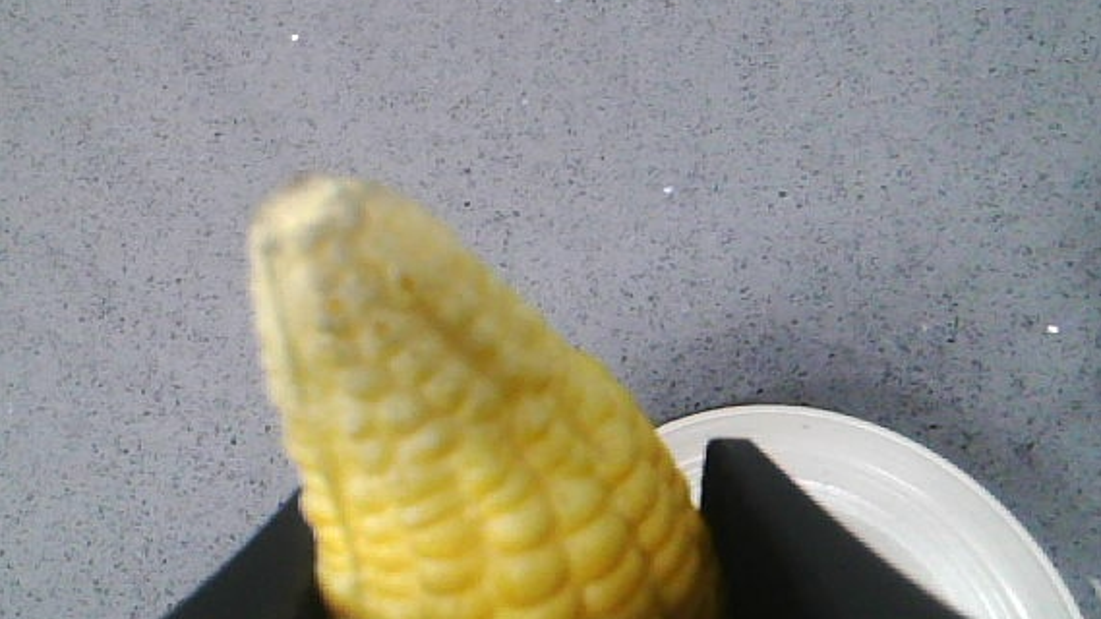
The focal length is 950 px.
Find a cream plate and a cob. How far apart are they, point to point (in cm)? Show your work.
Cream plate: at (900, 498), depth ≈ 34.5 cm
Cob: at (519, 575), depth ≈ 8.8 cm
Difference across the image ≈ 14.4 cm
Depth difference = 34.5 - 8.8 = 25.7 cm
Total distance = sqrt(difference across the image^2 + depth difference^2) = sqrt(14.4^2 + 25.7^2) = 29.5 cm
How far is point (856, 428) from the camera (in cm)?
34.6
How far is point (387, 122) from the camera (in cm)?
47.1
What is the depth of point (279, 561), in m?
0.093
